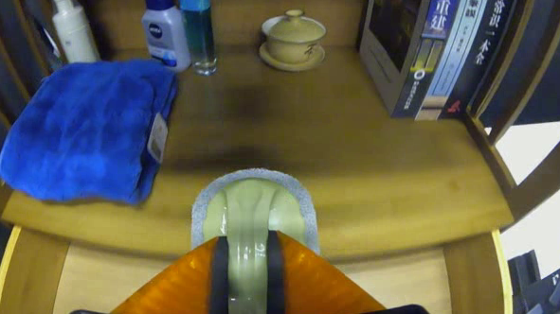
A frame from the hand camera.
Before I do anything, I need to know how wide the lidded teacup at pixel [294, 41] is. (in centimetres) 7.5 cm.
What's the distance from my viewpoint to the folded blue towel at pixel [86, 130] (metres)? 0.266 m.
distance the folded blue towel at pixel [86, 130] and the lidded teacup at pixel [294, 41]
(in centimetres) 26.5 cm.
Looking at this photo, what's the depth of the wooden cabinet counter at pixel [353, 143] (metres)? 0.319 m.
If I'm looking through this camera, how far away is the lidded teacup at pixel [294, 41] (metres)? 0.371 m.
